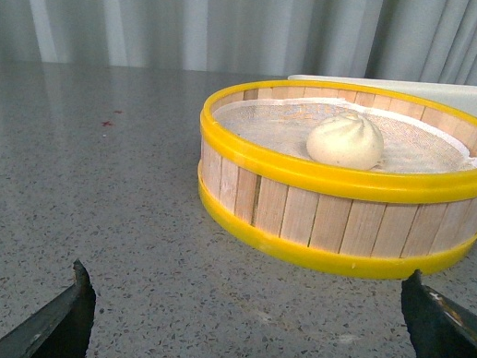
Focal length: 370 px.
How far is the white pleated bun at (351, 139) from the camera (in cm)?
27.1
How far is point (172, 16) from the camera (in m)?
0.697
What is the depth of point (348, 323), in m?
0.191
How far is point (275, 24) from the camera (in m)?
0.680
